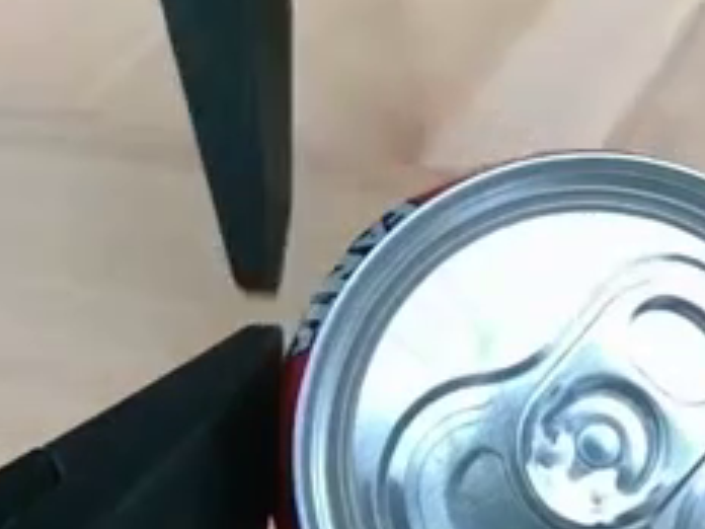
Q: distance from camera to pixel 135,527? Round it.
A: Somewhere near 7 cm.
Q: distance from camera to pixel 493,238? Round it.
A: Somewhere near 9 cm.
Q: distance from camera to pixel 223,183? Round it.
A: Somewhere near 14 cm.
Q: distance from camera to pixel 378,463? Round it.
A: Somewhere near 9 cm.
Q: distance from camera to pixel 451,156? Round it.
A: Somewhere near 31 cm.
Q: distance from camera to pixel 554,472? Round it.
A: Somewhere near 9 cm.
